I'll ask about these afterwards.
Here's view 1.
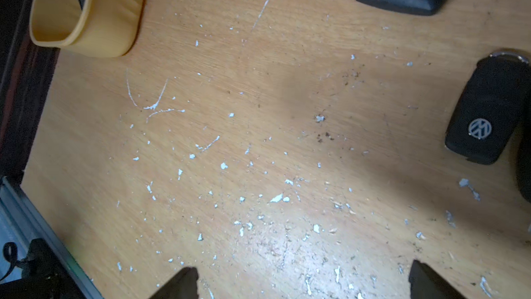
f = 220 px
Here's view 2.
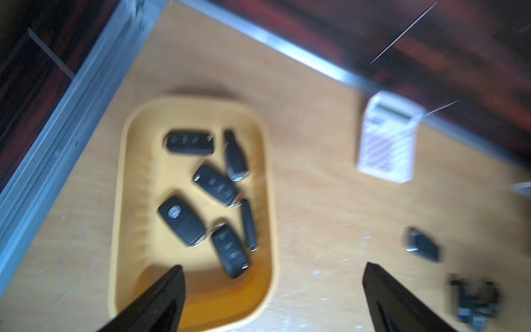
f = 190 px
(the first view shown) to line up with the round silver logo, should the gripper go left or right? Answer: right
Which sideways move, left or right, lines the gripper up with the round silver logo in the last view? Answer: left
